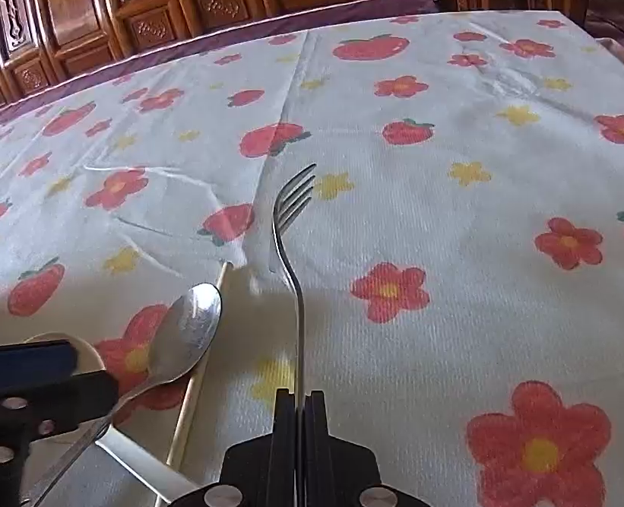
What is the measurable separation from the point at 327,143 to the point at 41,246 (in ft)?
0.740

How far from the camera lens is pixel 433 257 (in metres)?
0.220

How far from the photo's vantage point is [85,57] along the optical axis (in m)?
1.220

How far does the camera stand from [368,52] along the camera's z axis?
44.1cm

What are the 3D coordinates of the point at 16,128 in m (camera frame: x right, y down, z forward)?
(-0.452, -0.203, 0.601)

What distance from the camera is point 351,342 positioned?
19.4 cm

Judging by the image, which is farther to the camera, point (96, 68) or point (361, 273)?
point (96, 68)

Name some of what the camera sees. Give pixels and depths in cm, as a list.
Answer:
- metal fork (300, 324): 20.6 cm

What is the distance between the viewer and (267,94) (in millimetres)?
409

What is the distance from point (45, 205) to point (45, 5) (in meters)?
1.231

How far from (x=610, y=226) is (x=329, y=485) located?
0.208 meters

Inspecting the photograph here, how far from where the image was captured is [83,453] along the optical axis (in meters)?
0.176

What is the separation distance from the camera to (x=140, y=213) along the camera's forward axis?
0.308 m

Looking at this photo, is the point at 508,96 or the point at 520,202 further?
the point at 508,96

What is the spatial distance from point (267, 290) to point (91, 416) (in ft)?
0.345

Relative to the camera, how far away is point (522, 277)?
19.9cm

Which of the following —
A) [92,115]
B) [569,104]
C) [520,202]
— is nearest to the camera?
[520,202]

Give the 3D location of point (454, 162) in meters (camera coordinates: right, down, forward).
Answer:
(0.087, -0.056, 0.274)
